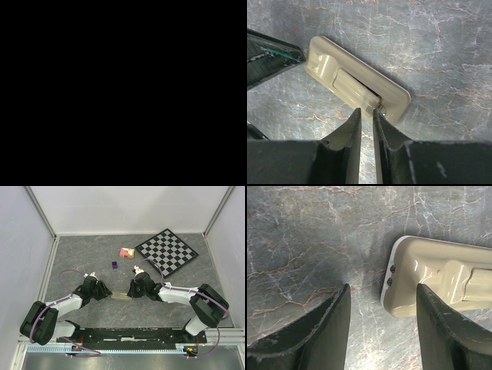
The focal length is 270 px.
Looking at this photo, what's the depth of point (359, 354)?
17.9cm.
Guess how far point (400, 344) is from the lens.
19.8cm.
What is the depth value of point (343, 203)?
13.4cm.
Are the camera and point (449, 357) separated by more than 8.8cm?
No.
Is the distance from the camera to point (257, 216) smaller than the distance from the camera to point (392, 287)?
Yes.
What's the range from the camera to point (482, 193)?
18.8cm.
